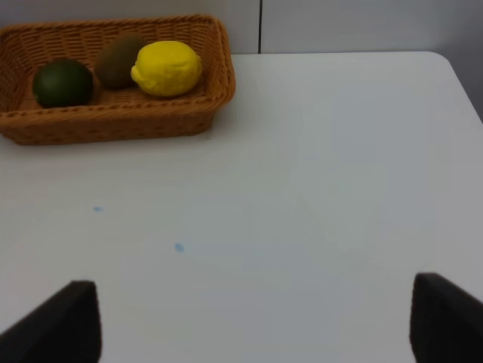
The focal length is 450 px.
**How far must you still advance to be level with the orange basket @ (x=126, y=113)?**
Around 372mm.

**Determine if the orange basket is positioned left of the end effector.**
Yes.

